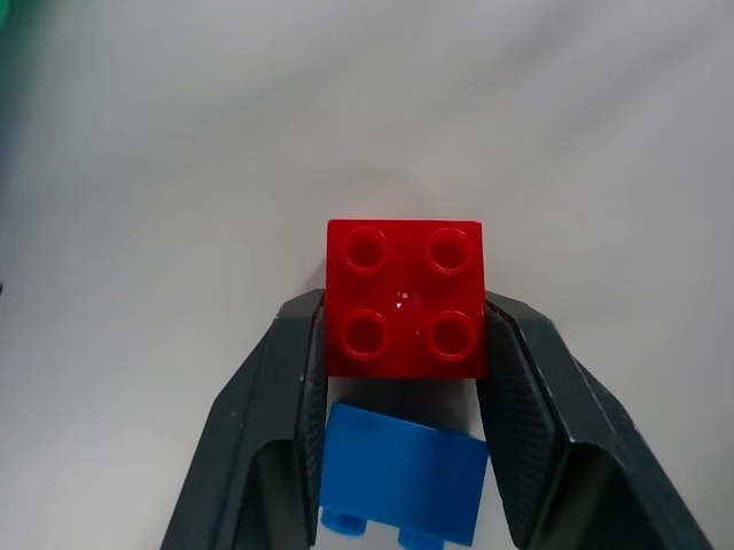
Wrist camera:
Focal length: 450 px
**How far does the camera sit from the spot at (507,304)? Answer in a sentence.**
That's 9 centimeters.

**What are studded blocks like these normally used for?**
Building toy structures

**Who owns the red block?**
Can't tell from the photo

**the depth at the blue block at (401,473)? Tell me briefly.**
Depth: 9 centimeters.

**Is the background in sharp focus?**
No, the pale background surface looks soft and blurry.

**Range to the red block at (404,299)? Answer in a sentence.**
The depth is 9 centimeters.

